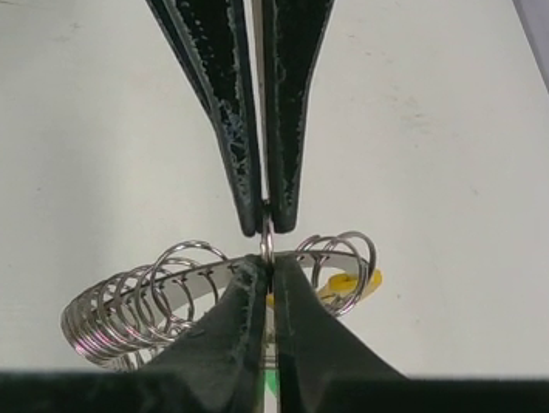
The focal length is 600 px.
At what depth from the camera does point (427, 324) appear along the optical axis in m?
0.527

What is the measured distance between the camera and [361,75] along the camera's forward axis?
631mm

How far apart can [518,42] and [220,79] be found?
77.2 cm

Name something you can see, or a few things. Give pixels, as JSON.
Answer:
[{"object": "coil", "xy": [139, 305]}, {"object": "yellow tag", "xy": [347, 282]}]

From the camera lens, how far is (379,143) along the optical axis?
1.964 feet

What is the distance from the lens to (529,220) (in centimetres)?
64.3

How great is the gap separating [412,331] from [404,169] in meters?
0.165

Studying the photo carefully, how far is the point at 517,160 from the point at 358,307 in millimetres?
297

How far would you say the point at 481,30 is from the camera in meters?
0.763

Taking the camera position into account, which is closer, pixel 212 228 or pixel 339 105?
pixel 212 228

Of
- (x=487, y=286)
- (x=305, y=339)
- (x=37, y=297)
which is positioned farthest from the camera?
(x=487, y=286)

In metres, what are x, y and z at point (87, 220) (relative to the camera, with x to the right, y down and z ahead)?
(-0.137, 0.010, 0.441)

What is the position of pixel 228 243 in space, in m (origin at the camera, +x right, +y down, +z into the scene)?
(-0.037, 0.029, 0.481)

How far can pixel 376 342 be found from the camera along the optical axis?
0.498m

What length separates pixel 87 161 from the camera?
461mm

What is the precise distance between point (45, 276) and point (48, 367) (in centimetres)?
6.2

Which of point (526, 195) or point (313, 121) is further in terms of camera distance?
point (526, 195)

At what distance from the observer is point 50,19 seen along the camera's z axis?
1.648ft
